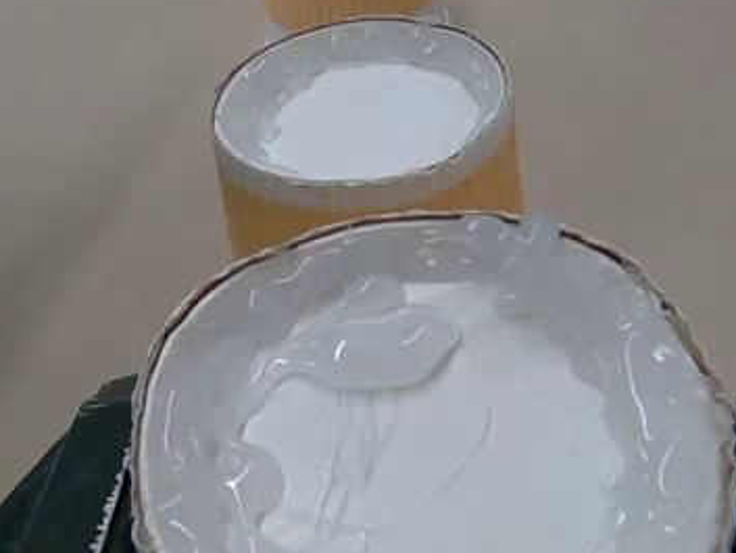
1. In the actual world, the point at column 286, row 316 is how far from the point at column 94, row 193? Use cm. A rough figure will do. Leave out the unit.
22
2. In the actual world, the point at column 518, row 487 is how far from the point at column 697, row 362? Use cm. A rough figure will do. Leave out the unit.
2
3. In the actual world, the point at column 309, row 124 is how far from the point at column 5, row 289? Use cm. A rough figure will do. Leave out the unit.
15
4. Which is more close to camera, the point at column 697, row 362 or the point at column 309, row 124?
point at column 697, row 362
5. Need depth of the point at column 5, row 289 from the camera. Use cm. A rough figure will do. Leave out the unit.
25
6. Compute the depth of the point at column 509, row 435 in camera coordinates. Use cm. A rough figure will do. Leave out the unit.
7
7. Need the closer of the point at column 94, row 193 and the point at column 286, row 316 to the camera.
point at column 286, row 316
